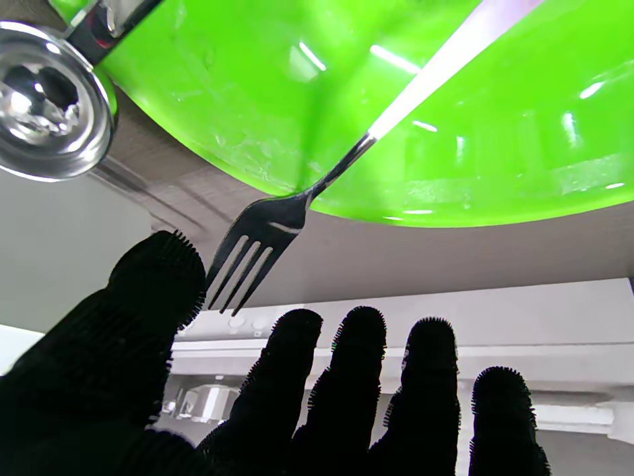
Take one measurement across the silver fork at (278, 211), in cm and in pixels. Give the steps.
Actual size ≈ 1.9 cm
Endpoints: (263, 199), (301, 230)
Size in pixels = sqrt((301 - 263)^2 + (230 - 199)^2) = 49 px
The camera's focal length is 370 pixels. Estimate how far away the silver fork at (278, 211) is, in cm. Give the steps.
Depth = focal length * actual size / size in pixels = 370 * 1.9 / 49 = 14.3 cm
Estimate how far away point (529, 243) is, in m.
0.266
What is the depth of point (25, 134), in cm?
8.2
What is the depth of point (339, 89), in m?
0.122
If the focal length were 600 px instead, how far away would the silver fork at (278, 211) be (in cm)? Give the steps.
Depth = focal length * actual size / size in pixels = 600 * 1.9 / 49 = 23.3 cm
